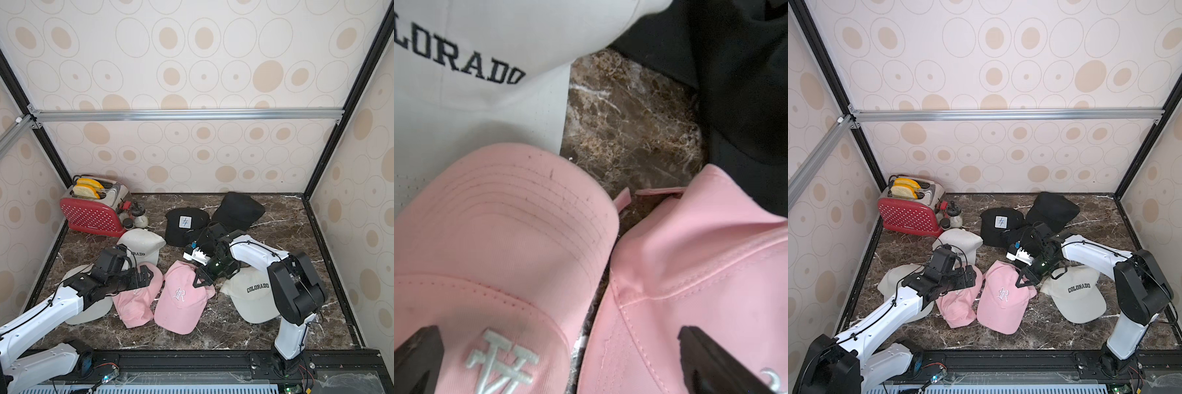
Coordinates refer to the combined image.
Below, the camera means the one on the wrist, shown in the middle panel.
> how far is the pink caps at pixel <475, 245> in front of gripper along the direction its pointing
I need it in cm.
~3.2 centimetres
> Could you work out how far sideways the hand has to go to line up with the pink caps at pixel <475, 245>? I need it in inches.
1.5 inches to the left
